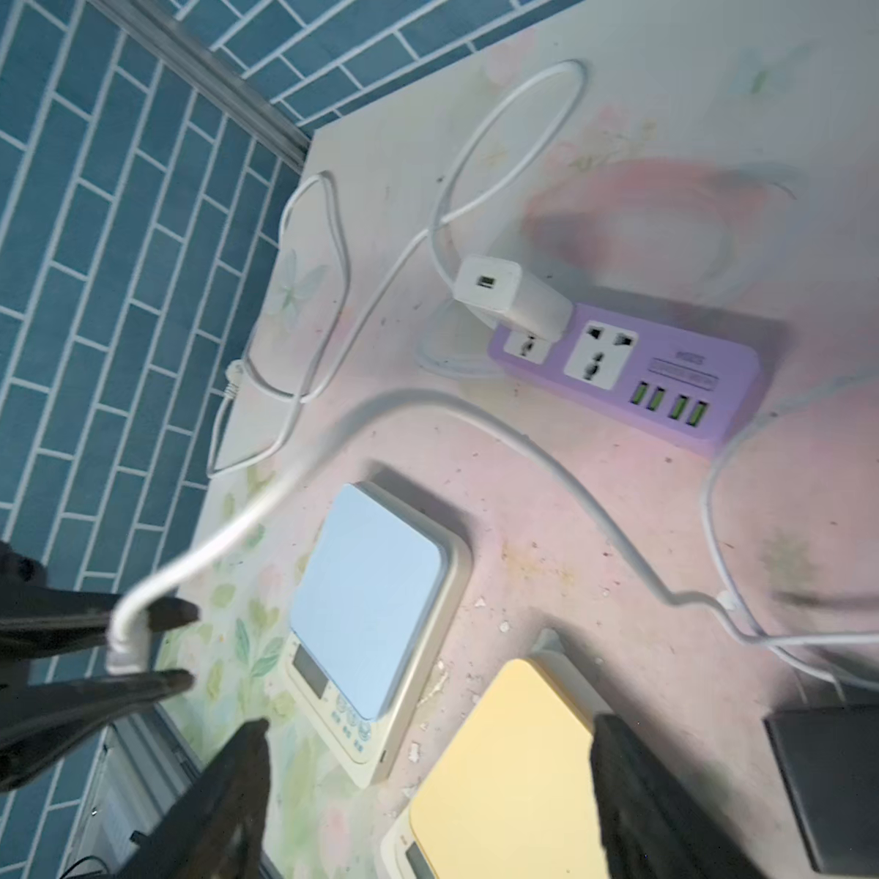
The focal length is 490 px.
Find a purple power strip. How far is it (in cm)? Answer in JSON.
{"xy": [677, 382], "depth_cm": 25.9}
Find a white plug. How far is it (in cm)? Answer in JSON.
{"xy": [501, 291], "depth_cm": 27.3}
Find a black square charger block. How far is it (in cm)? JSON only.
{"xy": [872, 819], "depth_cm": 18.2}
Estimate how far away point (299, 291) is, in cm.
59.0
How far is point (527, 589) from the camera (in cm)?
31.8
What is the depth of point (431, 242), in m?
0.448
